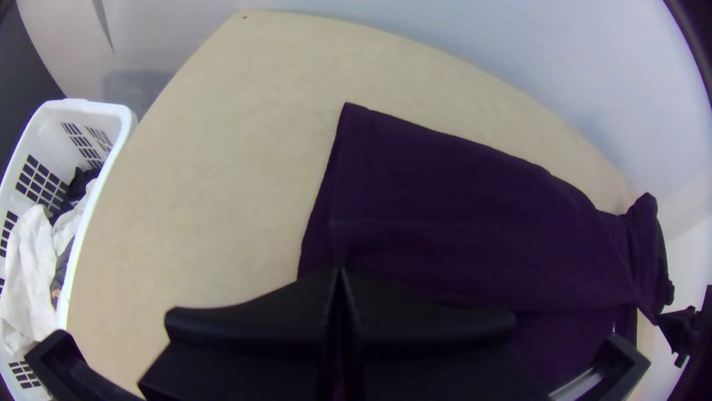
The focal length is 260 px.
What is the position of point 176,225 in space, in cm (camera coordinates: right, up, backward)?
(-12.5, -1.6, -17.0)

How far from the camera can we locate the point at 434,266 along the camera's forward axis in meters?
0.165

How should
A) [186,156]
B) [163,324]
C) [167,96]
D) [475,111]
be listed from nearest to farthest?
[163,324] < [186,156] < [167,96] < [475,111]

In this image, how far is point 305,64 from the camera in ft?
0.808

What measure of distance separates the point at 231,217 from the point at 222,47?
22.3 cm

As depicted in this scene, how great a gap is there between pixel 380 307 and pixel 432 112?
0.786 feet

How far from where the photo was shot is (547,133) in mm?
276

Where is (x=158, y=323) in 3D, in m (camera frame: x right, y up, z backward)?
(-0.134, -0.088, -0.141)

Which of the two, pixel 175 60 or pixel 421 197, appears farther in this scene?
pixel 175 60

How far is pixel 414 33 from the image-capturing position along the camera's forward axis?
30.0 cm

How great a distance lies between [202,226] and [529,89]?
503 mm

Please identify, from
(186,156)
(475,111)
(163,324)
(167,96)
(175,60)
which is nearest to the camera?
(163,324)

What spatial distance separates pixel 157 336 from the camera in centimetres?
13.7

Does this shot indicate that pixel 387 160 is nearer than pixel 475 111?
Yes

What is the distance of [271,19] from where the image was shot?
0.281 metres

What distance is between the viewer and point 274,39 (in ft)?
0.855

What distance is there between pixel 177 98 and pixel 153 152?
0.224ft

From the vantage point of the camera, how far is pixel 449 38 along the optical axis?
0.291 meters

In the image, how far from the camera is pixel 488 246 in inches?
6.92

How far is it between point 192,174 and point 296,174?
8.8cm

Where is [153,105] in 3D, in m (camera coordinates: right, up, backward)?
(-0.198, 0.107, -0.207)

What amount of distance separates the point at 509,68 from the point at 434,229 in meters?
0.336

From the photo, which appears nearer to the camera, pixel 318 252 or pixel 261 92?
pixel 318 252
